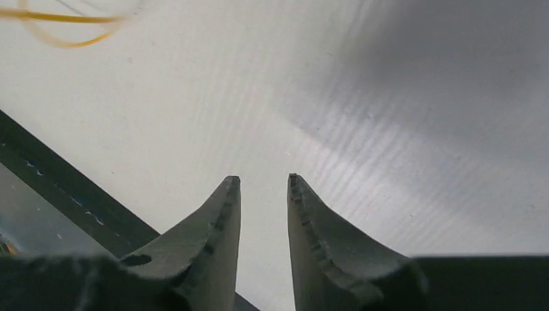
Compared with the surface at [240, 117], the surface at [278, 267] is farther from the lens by 3 in.
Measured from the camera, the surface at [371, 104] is 6 in away.
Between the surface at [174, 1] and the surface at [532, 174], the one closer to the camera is the surface at [532, 174].
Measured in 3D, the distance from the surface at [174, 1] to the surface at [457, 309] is 7 in.
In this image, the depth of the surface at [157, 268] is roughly 3 in.
